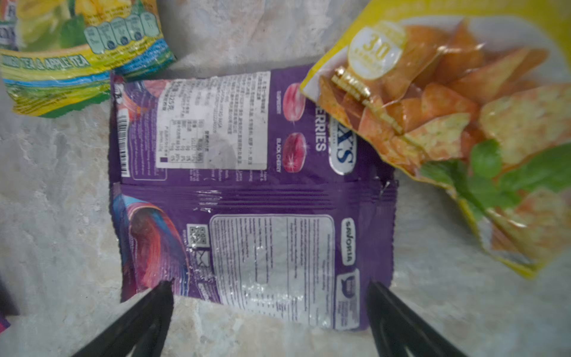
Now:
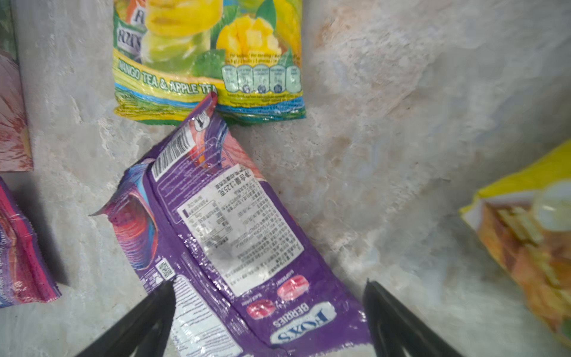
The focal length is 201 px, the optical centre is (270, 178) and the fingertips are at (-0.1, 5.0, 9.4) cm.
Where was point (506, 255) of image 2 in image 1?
[350, 116]
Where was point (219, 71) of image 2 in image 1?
[82, 35]
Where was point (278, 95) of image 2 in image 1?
[140, 42]
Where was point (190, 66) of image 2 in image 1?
[57, 38]
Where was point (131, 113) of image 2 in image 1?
[28, 107]
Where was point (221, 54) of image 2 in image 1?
[80, 18]
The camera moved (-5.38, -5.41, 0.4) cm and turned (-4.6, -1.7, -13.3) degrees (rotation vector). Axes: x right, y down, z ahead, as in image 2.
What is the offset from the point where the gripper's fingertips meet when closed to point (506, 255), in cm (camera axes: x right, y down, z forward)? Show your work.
Same point in image 1: (350, 116)
Lens distortion: small
Corrected for the turn = (350, 116) rotated by (4.6, 1.7, 13.3) degrees = (374, 119)
Shift in y = 119 - 255 = -136 px
Pixels from centre = 119 - 178 = -59 px
Depth = (focal length * move down - pixels from centre * move ahead) / shift = (201 * (-5.41) - (-59) * 0.4) / (-136) = (-1087.41 - (-23.6)) / (-136) = -1063.81 / (-136) = 7.8 cm
Right of the camera ≈ 9.2 cm
Down from the camera ≈ 2.8 cm
Offset = (right, down, depth) - fingertips = (9.2, 2.8, 7.8) - (-0.1, 5.0, 9.4) = (9.3, -2.2, -1.6) cm
Between the fingers? no
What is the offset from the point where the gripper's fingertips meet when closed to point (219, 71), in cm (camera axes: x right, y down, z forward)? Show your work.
Same point in image 1: (82, 35)
Lens distortion: small
Corrected for the turn = (82, 35) rotated by (4.6, 1.7, 13.3) degrees = (121, -28)
Shift in y = -28 - 71 = -99 px
Pixels from centre = -28 - 178 = -206 px
Depth = (focal length * move down - pixels from centre * move ahead) / shift = (201 * (-5.41) - (-206) * 0.4) / (-99) = (-1087.41 - (-82.4)) / (-99) = -1005.01 / (-99) = 10.2 cm
Right of the camera ≈ -2.6 cm
Down from the camera ≈ -5.1 cm
Offset = (right, down, depth) - fingertips = (-2.6, -5.1, 10.2) - (-0.1, 5.0, 9.4) = (-2.5, -10.1, 0.8) cm
Between the fingers? no
